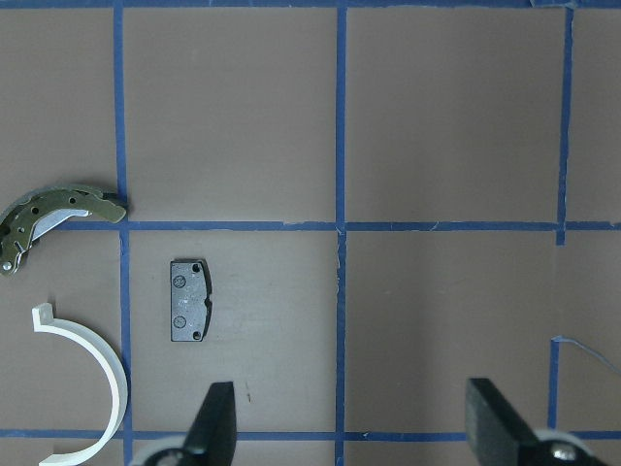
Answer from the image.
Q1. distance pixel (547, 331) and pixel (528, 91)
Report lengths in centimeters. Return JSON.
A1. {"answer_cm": 26.5}

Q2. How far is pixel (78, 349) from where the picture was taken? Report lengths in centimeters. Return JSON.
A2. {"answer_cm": 50.4}

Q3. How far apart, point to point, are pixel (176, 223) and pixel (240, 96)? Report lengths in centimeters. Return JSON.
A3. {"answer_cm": 15.5}

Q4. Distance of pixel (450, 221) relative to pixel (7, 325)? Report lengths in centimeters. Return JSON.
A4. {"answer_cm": 50.7}

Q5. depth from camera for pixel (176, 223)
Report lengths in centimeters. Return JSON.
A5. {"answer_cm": 49.4}

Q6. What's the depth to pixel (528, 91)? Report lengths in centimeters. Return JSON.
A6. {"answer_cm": 48.4}

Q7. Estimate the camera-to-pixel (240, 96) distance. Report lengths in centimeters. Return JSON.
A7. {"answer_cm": 48.5}

